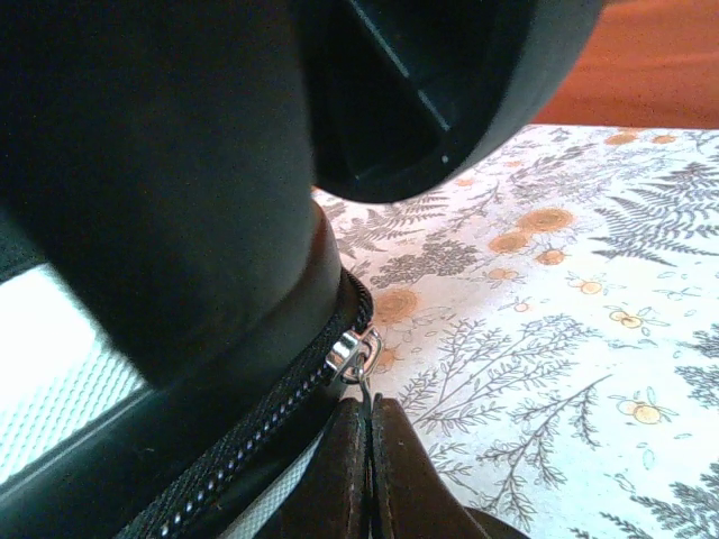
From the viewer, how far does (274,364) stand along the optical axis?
92 mm

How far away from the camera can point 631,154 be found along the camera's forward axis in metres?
0.401

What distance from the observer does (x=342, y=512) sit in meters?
0.053

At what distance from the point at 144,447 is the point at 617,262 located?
0.928ft

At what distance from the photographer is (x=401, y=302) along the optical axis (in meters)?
0.307

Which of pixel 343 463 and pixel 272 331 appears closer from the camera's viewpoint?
pixel 343 463

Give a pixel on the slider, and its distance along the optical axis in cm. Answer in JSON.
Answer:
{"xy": [347, 354], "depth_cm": 9.9}

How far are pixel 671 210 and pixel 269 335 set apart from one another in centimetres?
32.6

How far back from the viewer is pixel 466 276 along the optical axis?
12.21 inches

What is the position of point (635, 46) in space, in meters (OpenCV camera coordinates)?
(0.290, -0.234, 0.457)

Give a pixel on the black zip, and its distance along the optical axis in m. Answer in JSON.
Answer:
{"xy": [252, 442], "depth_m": 0.087}

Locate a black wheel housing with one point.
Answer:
[427,100]

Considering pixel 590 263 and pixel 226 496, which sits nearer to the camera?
pixel 226 496

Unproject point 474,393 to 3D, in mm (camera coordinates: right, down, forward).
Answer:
(57, 63, 219)

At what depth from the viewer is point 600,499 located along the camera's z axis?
0.160 m

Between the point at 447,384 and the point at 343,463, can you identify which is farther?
the point at 447,384

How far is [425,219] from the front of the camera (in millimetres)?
412

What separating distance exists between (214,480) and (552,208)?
34.4 cm

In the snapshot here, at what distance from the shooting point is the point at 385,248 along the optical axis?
38.6cm

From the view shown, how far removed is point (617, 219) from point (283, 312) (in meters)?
0.306
